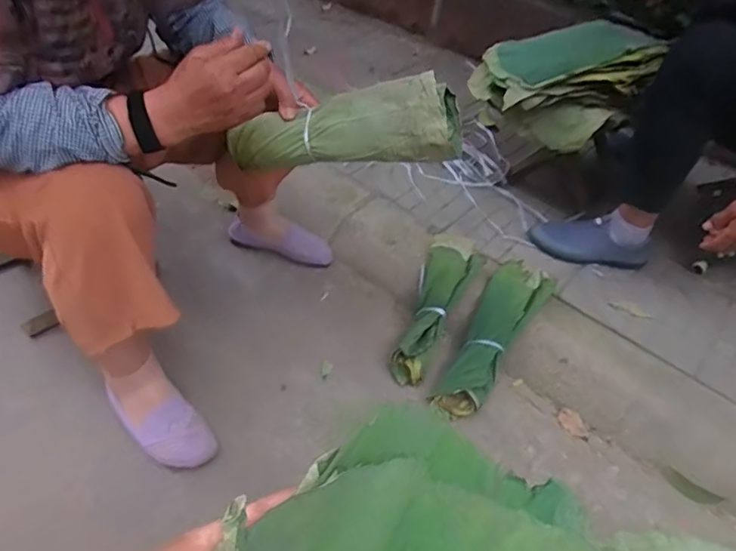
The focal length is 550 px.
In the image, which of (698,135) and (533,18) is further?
(533,18)

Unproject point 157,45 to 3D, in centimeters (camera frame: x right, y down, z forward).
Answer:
(-36.0, -39.3, 93.5)

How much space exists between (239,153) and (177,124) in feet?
0.466

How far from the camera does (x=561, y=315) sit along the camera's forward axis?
1130mm

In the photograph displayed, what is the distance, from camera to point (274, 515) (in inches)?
12.48

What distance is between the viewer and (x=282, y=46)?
0.662 meters

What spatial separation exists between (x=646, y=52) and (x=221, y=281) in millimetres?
1019

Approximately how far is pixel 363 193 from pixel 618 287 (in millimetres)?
616

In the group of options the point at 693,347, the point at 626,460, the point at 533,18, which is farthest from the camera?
the point at 533,18

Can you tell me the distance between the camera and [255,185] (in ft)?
3.668

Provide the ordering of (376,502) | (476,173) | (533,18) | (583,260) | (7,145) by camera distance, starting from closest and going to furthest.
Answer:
1. (376,502)
2. (7,145)
3. (583,260)
4. (476,173)
5. (533,18)

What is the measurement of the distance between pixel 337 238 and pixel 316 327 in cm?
23.5

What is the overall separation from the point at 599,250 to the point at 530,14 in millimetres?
986

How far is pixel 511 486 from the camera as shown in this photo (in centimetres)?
46.9

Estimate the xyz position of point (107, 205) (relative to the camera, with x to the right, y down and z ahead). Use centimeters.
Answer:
(-30.3, -8.1, 63.7)

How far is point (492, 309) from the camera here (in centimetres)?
110.1

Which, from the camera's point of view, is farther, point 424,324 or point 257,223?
point 257,223

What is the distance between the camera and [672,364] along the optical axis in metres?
1.031

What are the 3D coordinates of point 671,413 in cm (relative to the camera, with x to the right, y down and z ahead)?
(55.0, 25.0, 99.2)

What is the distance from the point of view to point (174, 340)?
45.22 inches

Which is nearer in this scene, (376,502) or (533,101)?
(376,502)

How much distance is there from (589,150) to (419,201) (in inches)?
21.52

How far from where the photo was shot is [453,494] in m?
0.435
